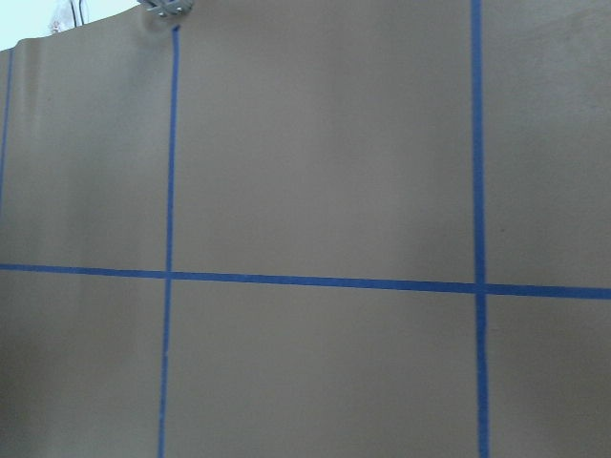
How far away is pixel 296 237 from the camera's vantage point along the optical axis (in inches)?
20.80

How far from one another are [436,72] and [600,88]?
15.2 centimetres

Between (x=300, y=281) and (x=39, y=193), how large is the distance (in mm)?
522

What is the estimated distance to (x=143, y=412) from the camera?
1.972 feet

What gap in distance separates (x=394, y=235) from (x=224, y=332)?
10.05 inches

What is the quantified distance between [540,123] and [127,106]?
56.8cm

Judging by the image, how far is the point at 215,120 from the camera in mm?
599

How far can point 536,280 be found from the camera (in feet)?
1.349

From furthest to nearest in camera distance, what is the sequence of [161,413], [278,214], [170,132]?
1. [170,132]
2. [161,413]
3. [278,214]

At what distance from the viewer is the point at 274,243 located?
0.541 metres

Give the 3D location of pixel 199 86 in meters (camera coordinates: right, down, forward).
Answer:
(-0.150, -0.198, 0.618)

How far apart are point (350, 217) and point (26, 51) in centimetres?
69.5

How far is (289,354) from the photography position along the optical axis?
52.0 cm

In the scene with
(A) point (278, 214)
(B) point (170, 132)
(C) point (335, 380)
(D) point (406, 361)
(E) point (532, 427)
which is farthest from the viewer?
(B) point (170, 132)

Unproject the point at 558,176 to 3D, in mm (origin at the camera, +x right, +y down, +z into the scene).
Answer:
(236, -47, 410)

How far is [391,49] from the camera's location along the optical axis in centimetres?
49.4

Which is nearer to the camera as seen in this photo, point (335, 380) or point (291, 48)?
point (335, 380)

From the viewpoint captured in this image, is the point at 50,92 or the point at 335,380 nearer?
the point at 335,380

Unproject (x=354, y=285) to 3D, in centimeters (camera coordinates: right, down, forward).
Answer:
(5.4, 6.5, 49.0)

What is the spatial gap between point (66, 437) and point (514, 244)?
68.6 cm

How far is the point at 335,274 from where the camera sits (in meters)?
0.501

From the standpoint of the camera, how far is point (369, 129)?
0.498 meters
